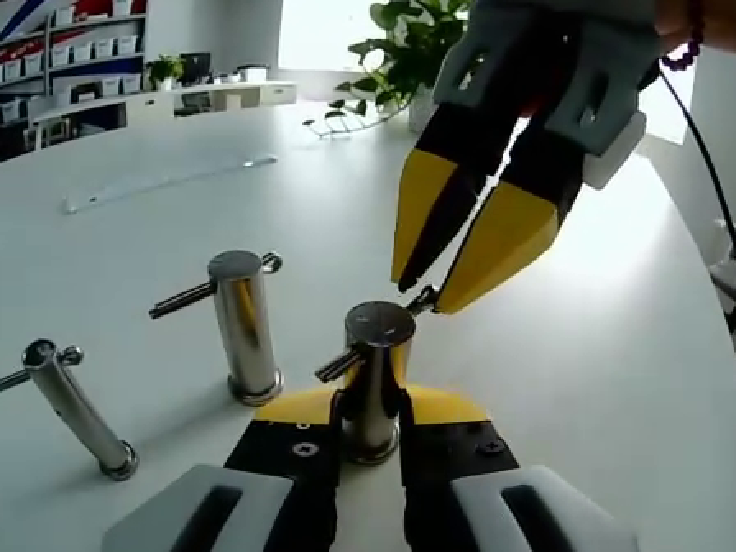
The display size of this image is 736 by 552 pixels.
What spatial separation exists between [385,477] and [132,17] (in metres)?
5.577

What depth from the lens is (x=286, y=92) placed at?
2986mm

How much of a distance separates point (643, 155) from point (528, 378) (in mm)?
2314

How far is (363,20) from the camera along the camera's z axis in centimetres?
268.1

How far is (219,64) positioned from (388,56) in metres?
5.359

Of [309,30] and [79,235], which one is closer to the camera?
[79,235]

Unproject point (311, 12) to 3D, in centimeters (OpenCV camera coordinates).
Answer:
(-63.9, -294.2, 305.9)

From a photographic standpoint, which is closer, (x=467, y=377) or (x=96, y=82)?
(x=467, y=377)

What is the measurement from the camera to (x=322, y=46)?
315.0cm

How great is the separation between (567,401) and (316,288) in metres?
0.160

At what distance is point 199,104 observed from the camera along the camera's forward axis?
3467mm

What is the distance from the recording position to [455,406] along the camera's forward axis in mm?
95

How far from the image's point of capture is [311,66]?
11.001ft

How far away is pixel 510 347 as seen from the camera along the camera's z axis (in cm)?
18.3

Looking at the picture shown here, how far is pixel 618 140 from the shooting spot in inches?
3.29

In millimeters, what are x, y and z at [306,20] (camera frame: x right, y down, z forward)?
(-707, -2898, 3156)

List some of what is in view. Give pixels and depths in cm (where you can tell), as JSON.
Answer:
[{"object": "cotter pin", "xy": [334, 368]}, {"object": "metal pin", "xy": [375, 378], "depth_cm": 9.9}]

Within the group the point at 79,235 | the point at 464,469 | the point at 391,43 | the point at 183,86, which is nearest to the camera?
the point at 464,469
